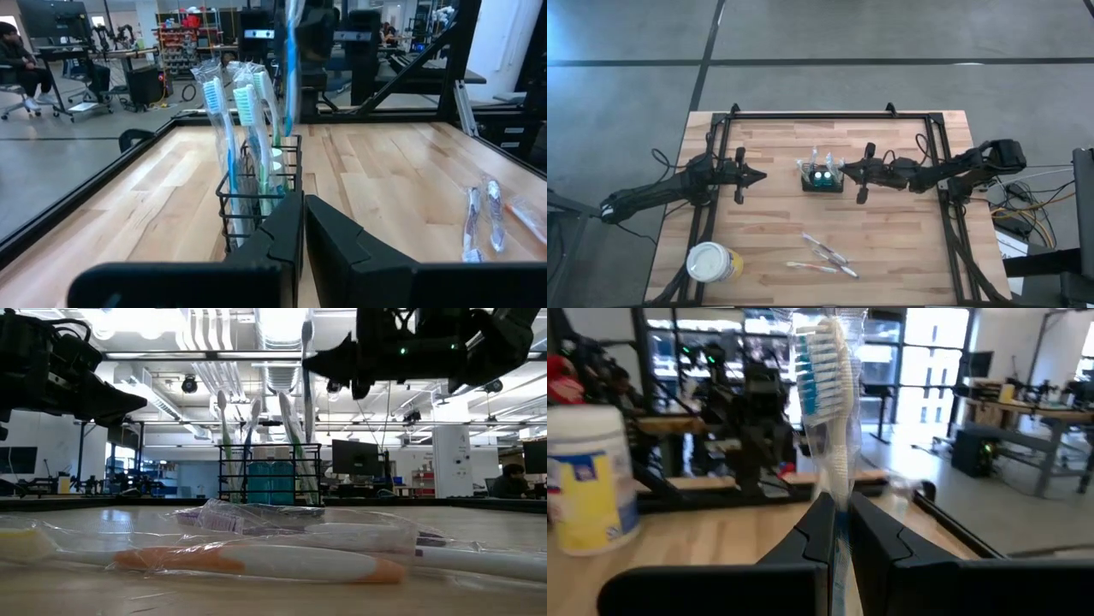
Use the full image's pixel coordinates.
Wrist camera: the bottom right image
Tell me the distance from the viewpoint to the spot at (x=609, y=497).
From where the picture was taken, the spot at (x=609, y=497) is about 40.3 cm away.
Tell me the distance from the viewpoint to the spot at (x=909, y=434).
From where the picture was taken, the spot at (x=909, y=434) is about 450.9 cm away.
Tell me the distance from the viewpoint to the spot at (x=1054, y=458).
From where the picture was taken, the spot at (x=1054, y=458) is about 253.3 cm away.
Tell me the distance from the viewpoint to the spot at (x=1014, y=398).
From where the picture was taken, the spot at (x=1014, y=398) is about 305.3 cm away.
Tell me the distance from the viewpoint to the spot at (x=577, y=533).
From where the picture was taken, the spot at (x=577, y=533) is about 39.5 cm away.
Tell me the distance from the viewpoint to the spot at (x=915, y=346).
From where the picture was taken, the spot at (x=915, y=346) is about 456.6 cm away.
